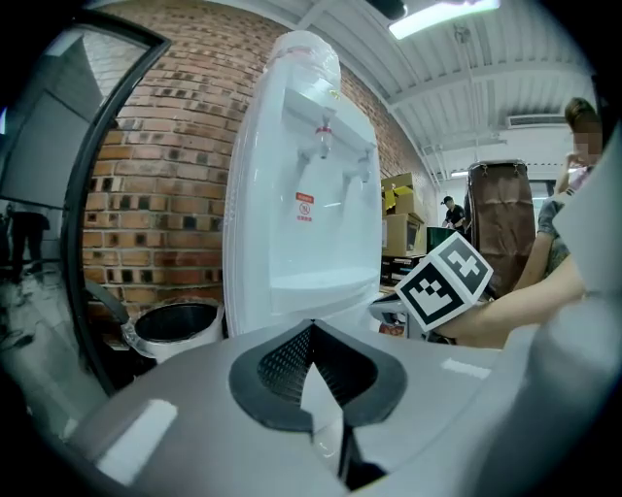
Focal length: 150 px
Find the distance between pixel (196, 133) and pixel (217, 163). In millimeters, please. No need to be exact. 156 mm
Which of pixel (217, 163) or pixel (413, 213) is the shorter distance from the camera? Pixel (217, 163)
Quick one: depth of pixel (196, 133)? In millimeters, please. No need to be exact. 382 mm
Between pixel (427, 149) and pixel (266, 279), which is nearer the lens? Pixel (266, 279)
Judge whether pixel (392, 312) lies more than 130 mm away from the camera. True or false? True
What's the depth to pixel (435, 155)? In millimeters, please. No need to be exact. 2622 mm
